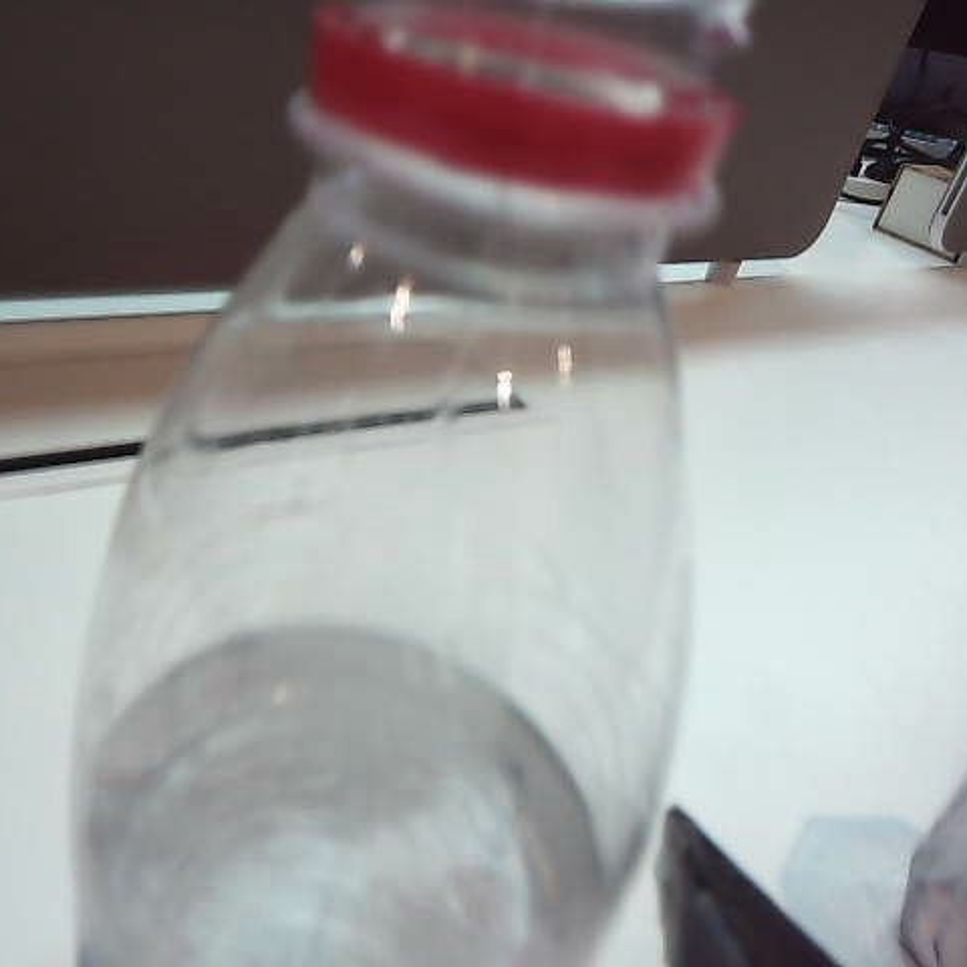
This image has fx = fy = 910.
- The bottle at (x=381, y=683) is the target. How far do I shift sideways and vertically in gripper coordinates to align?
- 0.007 meters to the right / 0.133 meters down.
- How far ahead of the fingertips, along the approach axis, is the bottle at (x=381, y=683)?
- 0.178 meters.
